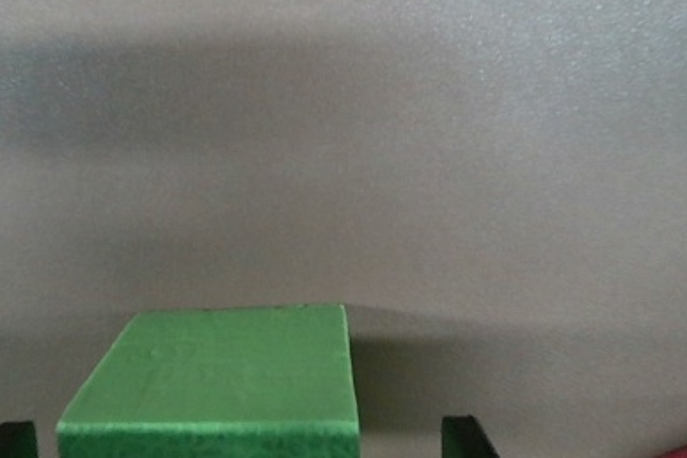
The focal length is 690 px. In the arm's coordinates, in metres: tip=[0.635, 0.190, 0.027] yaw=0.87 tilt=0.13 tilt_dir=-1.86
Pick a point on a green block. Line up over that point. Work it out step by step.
Green block: pixel (208, 441)
Spot straight below the gripper: (241, 426)
Offset right in the picture ≈ -0.001 m
Offset up in the picture ≈ 0.014 m (as if seen from straight overhead; perspective puts the point's pixel below the landing spot)
Picture right, in the arm's axes = (cos(yaw), sin(yaw)) = (cos(0.87), sin(0.87)) = (0.645, 0.764)
Picture up, in the arm's axes = (-sin(yaw), cos(yaw)) = (-0.764, 0.645)
Move = offset right × picture right + offset up × picture up = -0.001 × (0.645, 0.764) + 0.014 × (-0.764, 0.645) = (-0.011, 0.008) m
Target = tip + move = (0.635, 0.190) + (-0.011, 0.008) = (0.624, 0.198) m
Length of the move = √((-0.011)² + 0.008²) = 0.014 m
Already lined up (within 0.02 m)? 0.014 < 0.02, so yes
